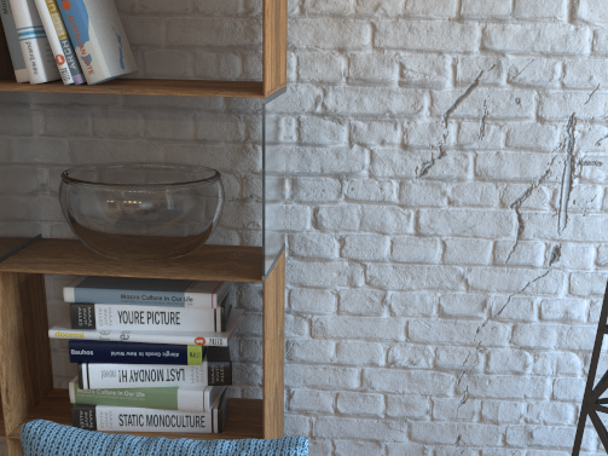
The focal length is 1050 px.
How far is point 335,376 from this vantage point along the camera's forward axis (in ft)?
9.58

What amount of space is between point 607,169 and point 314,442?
1.06m

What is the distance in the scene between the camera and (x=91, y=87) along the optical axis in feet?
8.02

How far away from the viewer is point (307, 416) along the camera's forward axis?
2.95 metres

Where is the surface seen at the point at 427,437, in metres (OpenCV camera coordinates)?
(0.35, 0.58, 2.92)

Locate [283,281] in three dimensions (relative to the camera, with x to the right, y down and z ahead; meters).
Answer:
(-0.05, 0.14, 2.80)

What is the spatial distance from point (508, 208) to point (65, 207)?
1.11 meters

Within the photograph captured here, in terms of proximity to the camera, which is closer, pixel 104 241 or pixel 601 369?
pixel 104 241

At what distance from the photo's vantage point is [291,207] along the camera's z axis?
9.34 ft

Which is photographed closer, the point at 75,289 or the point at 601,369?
the point at 75,289

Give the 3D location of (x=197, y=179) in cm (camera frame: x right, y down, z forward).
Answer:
(-27, -12, 281)

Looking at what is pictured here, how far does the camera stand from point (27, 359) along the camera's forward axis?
2744 millimetres

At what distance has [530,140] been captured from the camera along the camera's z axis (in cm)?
275

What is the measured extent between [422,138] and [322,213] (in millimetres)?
317

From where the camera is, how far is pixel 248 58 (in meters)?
2.79

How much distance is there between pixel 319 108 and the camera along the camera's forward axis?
279 centimetres

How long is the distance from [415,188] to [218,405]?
29.7 inches

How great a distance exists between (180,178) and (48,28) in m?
0.53

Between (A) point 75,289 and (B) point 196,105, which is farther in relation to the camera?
(B) point 196,105

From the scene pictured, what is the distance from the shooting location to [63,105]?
2861mm

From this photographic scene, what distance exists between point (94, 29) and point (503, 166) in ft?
3.42
